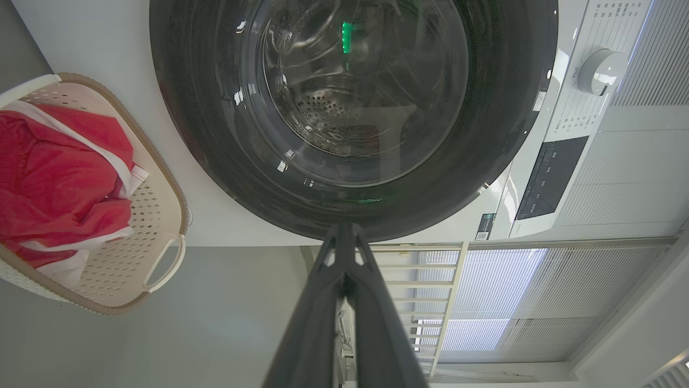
How far are the white dial at (602, 71) and the dark panel at (549, 175) from each other? Use a full sentence.
=> As the crow flies, the white dial at (602, 71) to the dark panel at (549, 175) is 6.7in.
Can you measure the point at (56, 175) to the point at (244, 323)? Use a full sentence.
=> Going straight from the point at (56, 175) to the point at (244, 323) covers 33.7in.
Calculate the distance from the point at (456, 61) to the point at (554, 203). Use a full sentence.
=> distance from the point at (456, 61) to the point at (554, 203) is roughly 13.0in
